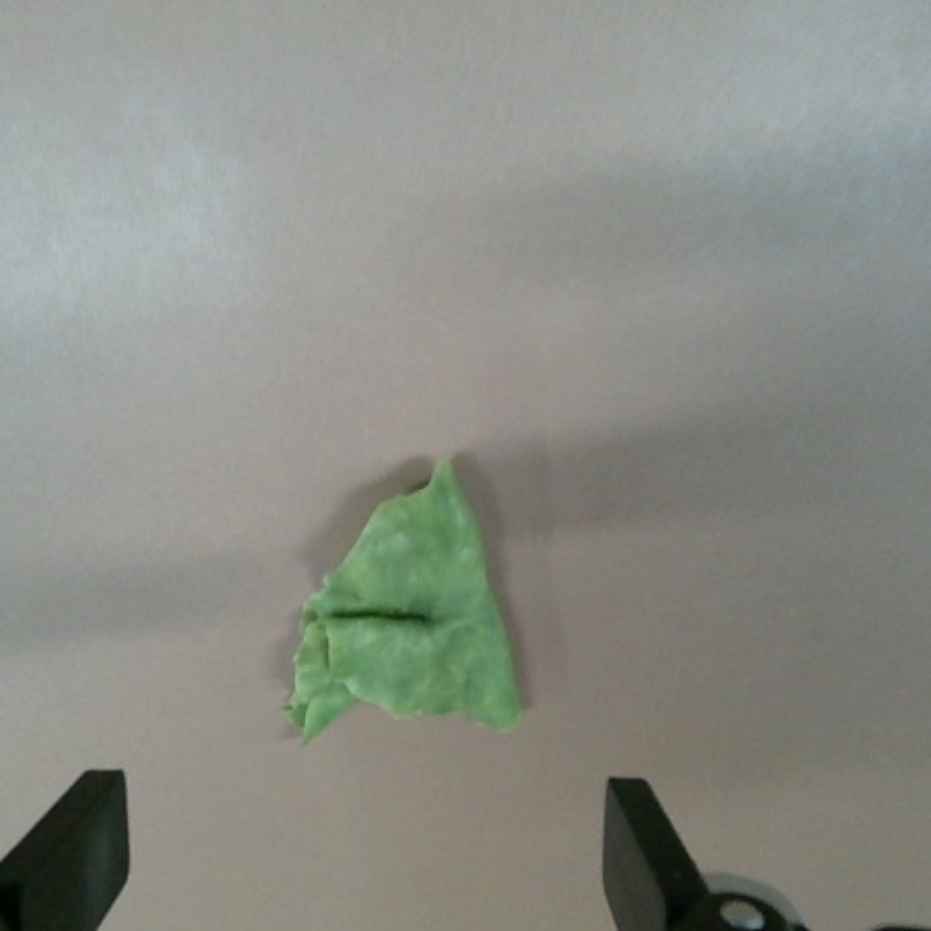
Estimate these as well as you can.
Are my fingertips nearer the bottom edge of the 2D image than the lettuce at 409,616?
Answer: Yes.
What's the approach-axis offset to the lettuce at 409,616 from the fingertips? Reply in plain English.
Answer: Estimated 144 mm.
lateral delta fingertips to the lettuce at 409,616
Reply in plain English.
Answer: I'd say 6 mm right.
